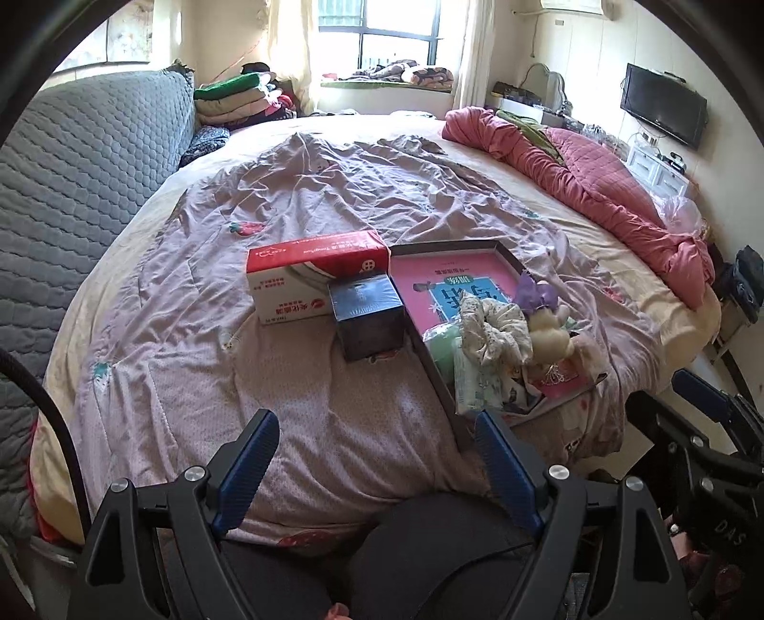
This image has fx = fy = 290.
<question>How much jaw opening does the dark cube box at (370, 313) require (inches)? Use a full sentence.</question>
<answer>The estimated width of the dark cube box at (370, 313) is 2.9 inches.</answer>
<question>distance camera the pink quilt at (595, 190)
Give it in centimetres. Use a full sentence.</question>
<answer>Along the camera's viewing axis, the pink quilt at (595, 190) is 65.9 centimetres out.</answer>
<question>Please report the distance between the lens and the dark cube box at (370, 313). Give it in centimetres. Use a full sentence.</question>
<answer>From where the picture was taken, the dark cube box at (370, 313) is about 30.8 centimetres away.</answer>
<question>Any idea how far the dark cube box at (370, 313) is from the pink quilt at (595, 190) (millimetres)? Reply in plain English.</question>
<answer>Straight-line distance, the dark cube box at (370, 313) to the pink quilt at (595, 190): 894 millimetres.</answer>
